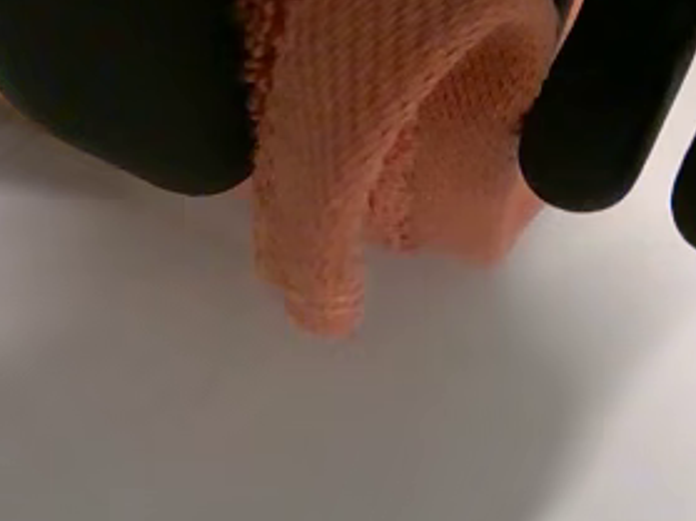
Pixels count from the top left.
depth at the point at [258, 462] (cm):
13.8
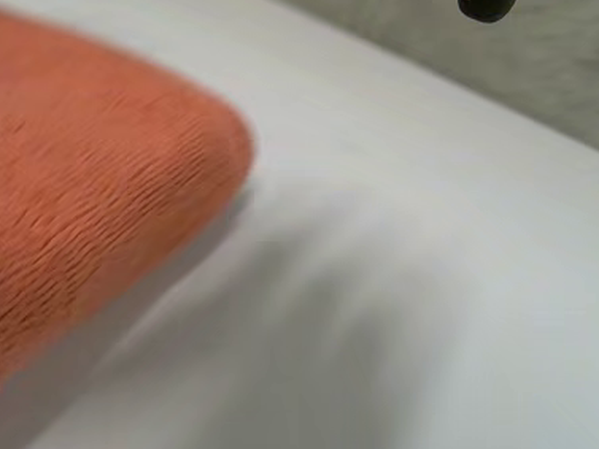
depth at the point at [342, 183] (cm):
34.0
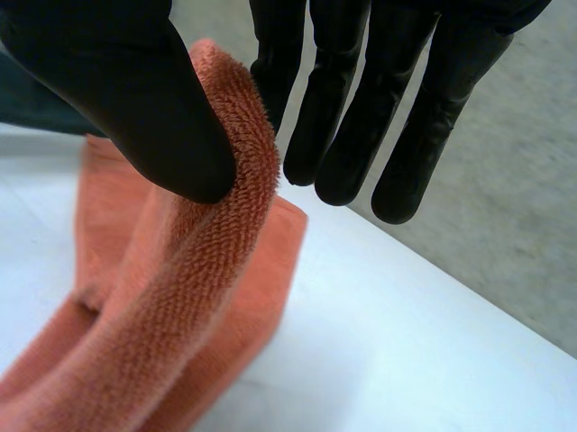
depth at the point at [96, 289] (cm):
30.3
